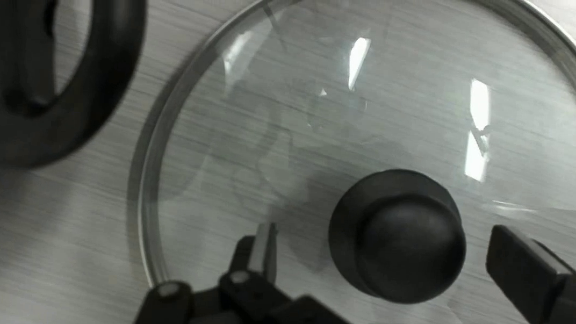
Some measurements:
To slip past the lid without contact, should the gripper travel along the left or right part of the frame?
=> left
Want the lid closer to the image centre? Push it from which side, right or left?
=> right
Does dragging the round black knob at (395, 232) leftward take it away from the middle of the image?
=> no
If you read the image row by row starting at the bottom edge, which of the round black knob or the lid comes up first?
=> the round black knob
